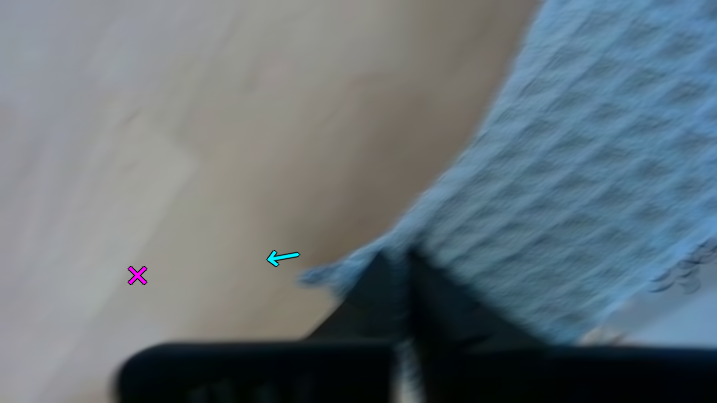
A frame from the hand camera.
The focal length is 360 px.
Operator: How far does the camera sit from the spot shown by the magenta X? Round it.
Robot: Estimated at 12cm.
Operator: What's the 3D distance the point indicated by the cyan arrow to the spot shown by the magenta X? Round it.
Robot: 5cm
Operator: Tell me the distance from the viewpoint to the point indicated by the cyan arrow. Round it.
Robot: About 11cm.
